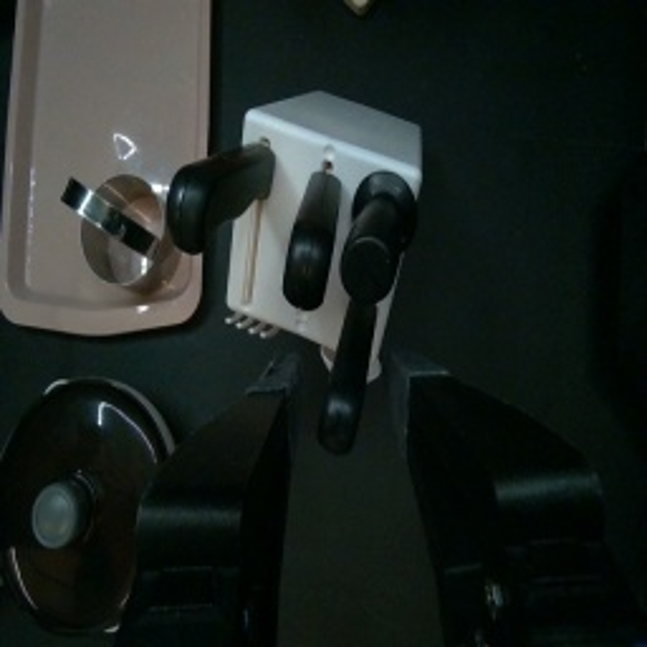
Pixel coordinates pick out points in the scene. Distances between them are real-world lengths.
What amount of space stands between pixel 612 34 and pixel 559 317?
6.33 inches

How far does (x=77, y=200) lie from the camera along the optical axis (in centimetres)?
20.4

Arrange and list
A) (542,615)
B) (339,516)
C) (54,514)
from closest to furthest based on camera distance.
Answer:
(542,615) → (54,514) → (339,516)

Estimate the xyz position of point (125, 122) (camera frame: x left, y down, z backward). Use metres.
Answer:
(0.148, -0.110, -0.290)

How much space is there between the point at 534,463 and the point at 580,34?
1.020 feet

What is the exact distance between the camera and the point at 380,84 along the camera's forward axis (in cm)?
29.1

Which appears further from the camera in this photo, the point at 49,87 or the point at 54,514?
the point at 49,87

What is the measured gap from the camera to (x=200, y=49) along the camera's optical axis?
0.29 metres

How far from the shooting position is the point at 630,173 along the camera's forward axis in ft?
0.89

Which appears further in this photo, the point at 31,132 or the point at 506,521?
the point at 31,132

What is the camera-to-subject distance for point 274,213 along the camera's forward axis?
0.15m

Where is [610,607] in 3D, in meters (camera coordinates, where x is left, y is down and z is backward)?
(-0.046, 0.035, -0.064)

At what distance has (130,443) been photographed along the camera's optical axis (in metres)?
0.23

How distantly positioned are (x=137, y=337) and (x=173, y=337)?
0.03 m

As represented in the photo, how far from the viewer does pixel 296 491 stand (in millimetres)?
269

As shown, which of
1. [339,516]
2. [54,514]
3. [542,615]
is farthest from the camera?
[339,516]

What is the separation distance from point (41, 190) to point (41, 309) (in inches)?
2.68

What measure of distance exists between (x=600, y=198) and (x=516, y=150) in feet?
0.20

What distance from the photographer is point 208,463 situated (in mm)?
80

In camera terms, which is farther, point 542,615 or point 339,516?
point 339,516

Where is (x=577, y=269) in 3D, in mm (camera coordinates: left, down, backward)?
(-172, -27, -269)

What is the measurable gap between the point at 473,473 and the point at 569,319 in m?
0.23

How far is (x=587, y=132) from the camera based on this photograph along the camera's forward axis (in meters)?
0.28
